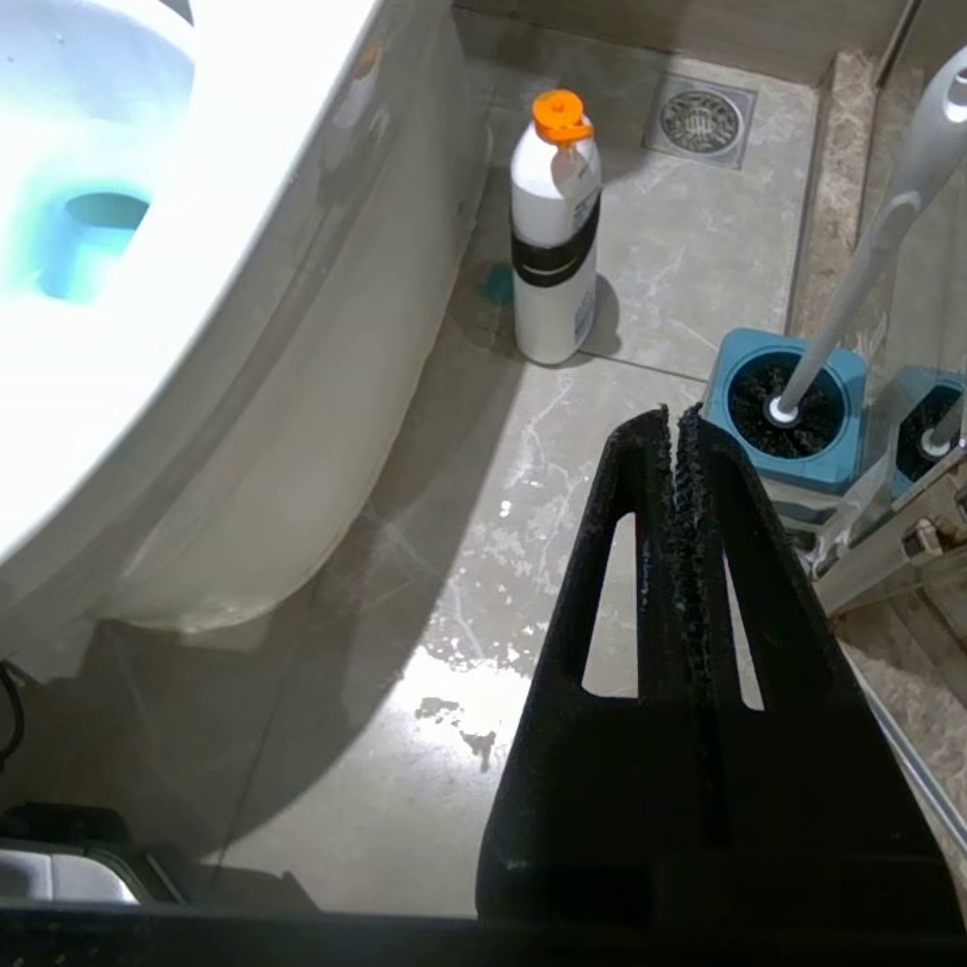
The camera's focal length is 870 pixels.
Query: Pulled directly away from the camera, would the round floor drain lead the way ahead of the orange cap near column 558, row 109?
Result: Yes
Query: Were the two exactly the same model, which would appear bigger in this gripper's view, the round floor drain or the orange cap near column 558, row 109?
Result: The orange cap
